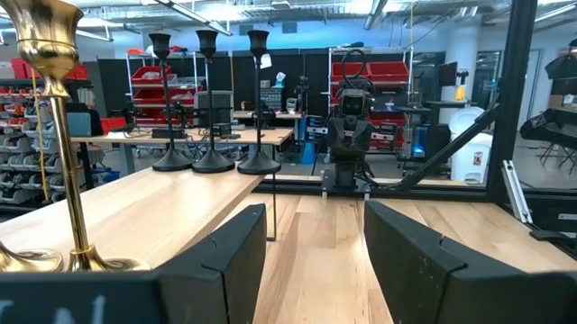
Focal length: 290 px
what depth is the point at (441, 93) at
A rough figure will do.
373 centimetres
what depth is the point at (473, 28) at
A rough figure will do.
434 centimetres
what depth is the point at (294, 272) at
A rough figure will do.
43 centimetres
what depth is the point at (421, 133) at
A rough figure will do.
369 centimetres
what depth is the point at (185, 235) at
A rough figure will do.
24 centimetres
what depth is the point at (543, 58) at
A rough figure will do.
433 centimetres
